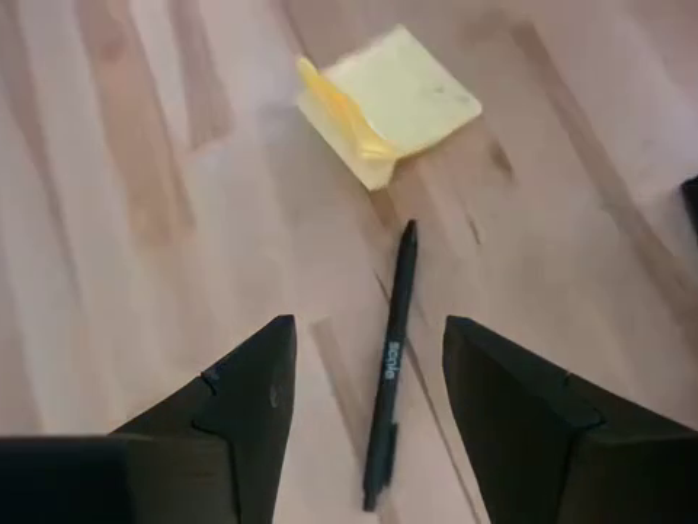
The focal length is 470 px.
[request] Checking: how far is the black pen at x=388, y=363 from my camera right now? (in inches) Tell me briefly.
[reply] Looks like 9.3 in.
[request] What is the depth value of the spot at pixel x=95, y=223? (in inches) Tell me briefly.
[reply] 11.6 in from the camera.
[request] So how far away from us is the spot at pixel x=553, y=76 in this picture? (in inches) Tell me briefly.
[reply] 9.9 in from the camera.
[request] Between the spot at pixel x=553, y=76 and the black pen at x=388, y=363, what's the distance? (in inches) Tell me briefly.
[reply] About 6.9 in, straight-line.
[request] depth of the spot at pixel x=96, y=219
(in inches) Answer in a sentence.
[reply] It's 11.6 in away.
[request] Now determine: the spot at pixel x=163, y=357 or the spot at pixel x=413, y=446, which is farther from the camera? Tell me briefly.
[reply] Looks like the spot at pixel x=163, y=357.
[request] What's the depth to the spot at pixel x=343, y=76? (in inches) Answer in a sentence.
[reply] The camera is 10.6 in from the spot at pixel x=343, y=76.
[request] What distance separates the spot at pixel x=448, y=293 from the camera? (in inches) Tell me briefly.
[reply] 9.6 in.
